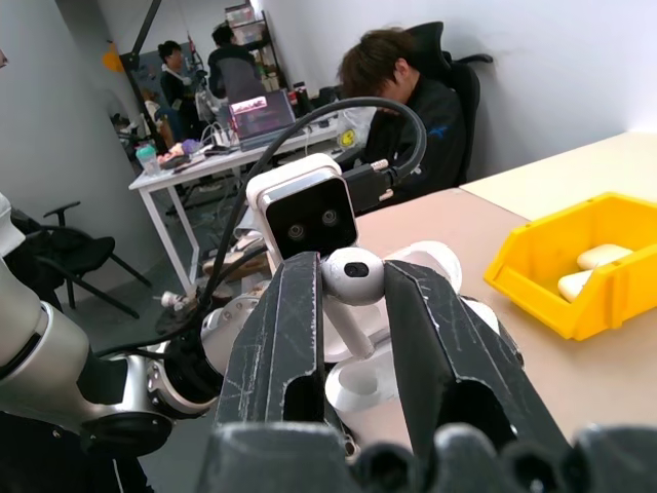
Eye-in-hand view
Work out how far the spot at pixel (155, 386) is from the camera's viewpoint.
A) 0.208 meters
B) 0.301 meters
C) 0.436 meters
D) 0.631 meters
=> B
Work out how far the spot at pixel (39, 409) is from the camera's viewpoint.
A) 0.273 meters
B) 0.543 meters
=> A
Work out how far the spot at pixel (198, 364) is from the camera's viewpoint.
A) 0.524 meters
B) 0.288 meters
=> B
Work out how far the spot at pixel (607, 245) is from the camera's viewpoint.
A) 0.440 meters
B) 0.647 meters
=> A
Work out how far the spot at pixel (487, 369) is from the camera's viewpoint.
A) 0.105 meters
B) 0.062 meters
=> B
